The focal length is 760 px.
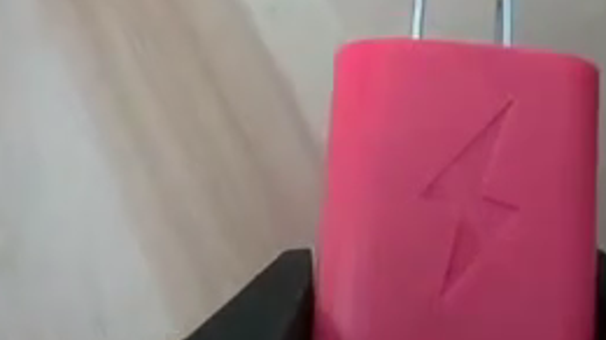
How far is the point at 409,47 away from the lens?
0.279 ft

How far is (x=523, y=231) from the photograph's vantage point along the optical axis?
80mm

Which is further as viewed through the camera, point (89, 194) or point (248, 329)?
point (89, 194)

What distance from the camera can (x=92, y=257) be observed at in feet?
0.364

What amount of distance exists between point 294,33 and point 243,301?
0.152 ft

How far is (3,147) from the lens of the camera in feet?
0.381

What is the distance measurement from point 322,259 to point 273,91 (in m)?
0.036

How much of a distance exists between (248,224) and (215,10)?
3.4 cm

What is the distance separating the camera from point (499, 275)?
0.261ft

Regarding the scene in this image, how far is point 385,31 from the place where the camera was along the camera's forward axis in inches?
4.49

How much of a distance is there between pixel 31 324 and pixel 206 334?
1.66 inches

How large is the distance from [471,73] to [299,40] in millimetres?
38

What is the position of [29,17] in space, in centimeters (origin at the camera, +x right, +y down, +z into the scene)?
(-4.2, -2.4, 12.1)

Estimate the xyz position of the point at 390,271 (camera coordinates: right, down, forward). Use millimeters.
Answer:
(10, 11, 81)

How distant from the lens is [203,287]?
10.8 cm

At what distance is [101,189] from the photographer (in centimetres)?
11.3

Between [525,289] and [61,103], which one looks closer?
[525,289]

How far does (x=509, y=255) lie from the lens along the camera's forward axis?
0.080 m

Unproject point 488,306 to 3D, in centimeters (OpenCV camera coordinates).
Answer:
(2.0, 1.4, 7.9)

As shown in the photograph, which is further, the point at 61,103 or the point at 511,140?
the point at 61,103
